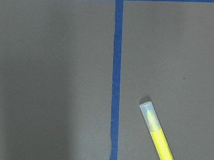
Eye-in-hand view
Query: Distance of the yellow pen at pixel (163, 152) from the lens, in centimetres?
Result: about 35.9 centimetres
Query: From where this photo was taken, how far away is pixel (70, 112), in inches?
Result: about 14.1 inches
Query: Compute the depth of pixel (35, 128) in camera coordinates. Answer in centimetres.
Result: about 35.9 centimetres
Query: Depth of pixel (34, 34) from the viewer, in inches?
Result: about 13.8 inches
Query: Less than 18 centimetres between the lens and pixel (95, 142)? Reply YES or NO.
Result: NO
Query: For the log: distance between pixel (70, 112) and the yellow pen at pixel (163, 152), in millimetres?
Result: about 128 millimetres
